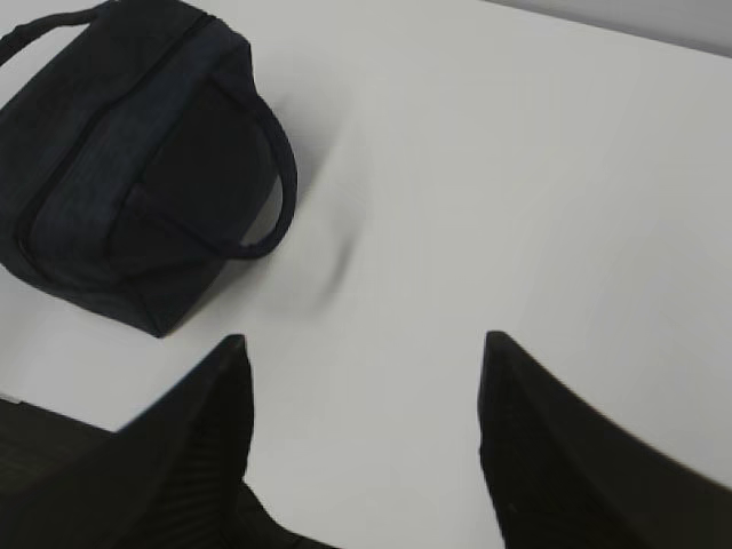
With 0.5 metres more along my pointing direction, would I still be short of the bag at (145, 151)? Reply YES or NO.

NO

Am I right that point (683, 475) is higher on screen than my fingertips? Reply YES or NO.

NO.

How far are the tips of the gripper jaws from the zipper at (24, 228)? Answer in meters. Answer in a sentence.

The zipper at (24, 228) sits 0.329 metres from the gripper's fingertips.

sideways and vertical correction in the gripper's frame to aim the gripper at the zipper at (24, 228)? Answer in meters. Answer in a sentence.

The in-plane displacement from the gripper axis to the zipper at (24, 228) amounts to 0.212 metres left and 0.061 metres down.

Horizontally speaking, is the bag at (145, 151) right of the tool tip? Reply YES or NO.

NO

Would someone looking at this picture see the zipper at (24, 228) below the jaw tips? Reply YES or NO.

NO.

